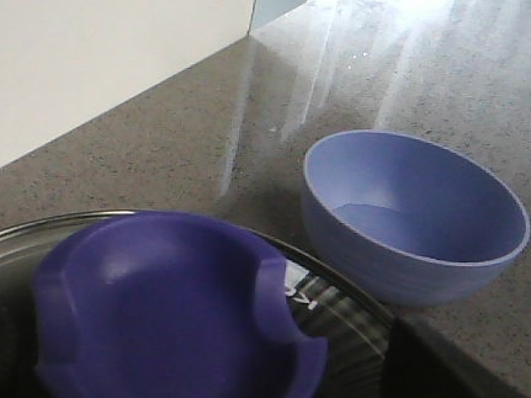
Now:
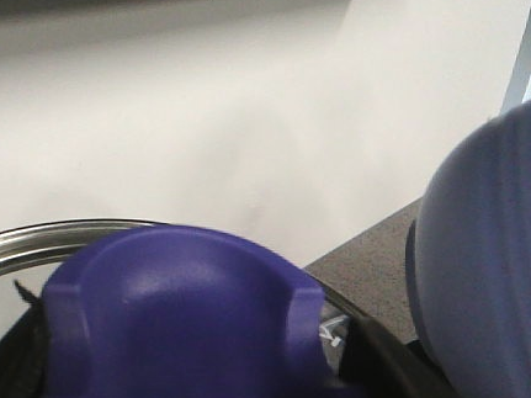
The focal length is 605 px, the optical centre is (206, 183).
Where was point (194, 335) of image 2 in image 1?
moved
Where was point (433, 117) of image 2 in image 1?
out of view
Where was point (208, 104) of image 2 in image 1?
out of view
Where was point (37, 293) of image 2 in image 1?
moved
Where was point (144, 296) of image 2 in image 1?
moved
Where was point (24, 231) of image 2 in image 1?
moved
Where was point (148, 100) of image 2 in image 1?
out of view
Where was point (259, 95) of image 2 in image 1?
out of view
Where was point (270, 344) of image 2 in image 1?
on the gripper
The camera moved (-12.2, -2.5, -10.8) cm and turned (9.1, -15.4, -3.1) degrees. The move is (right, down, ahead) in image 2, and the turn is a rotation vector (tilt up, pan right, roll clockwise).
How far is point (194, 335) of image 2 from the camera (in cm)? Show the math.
Match in image 1: it moved, so can't triangulate
Estimated depth ≈ 11.3 cm
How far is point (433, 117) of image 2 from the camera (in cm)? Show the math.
Match in image 1: out of view, so can't triangulate
Estimated depth ≈ 66.7 cm
